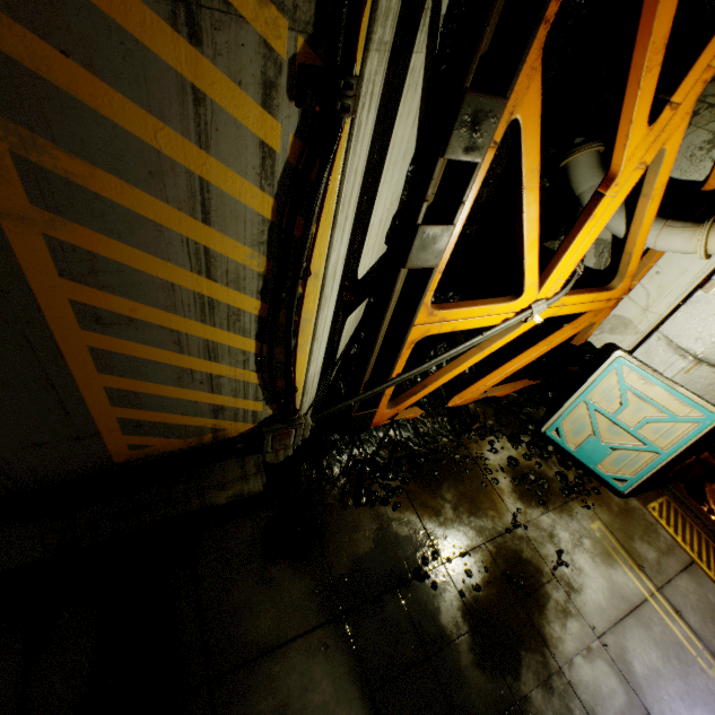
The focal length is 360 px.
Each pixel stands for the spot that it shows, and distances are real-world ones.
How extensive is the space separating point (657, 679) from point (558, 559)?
5.06 feet

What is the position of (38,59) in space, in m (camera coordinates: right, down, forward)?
(-1.52, -1.42, 1.72)

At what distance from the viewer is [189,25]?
1848mm

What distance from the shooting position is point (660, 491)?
6605 mm

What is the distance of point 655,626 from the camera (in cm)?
497

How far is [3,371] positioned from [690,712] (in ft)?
26.4

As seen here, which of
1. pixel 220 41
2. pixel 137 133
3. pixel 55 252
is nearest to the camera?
pixel 220 41

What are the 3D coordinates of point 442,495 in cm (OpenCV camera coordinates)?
(132, 216, 566)

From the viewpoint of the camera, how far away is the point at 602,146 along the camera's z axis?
5.71 metres

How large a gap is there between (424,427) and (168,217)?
519 centimetres

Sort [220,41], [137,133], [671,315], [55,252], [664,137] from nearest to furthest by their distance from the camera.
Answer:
[220,41]
[137,133]
[55,252]
[664,137]
[671,315]

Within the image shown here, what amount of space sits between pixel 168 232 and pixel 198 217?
23cm

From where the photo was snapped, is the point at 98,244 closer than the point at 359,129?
Yes

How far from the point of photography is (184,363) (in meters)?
3.39

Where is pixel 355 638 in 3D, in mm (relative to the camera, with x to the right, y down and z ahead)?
(-28, 3221, 4130)

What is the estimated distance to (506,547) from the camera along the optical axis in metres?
5.29

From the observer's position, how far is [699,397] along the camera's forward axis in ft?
18.1

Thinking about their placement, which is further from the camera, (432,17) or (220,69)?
(432,17)

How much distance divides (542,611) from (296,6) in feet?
21.6

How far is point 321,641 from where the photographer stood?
13.3 feet

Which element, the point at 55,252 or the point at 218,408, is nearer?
the point at 55,252

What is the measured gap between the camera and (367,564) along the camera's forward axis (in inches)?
186

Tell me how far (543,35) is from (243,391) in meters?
4.03
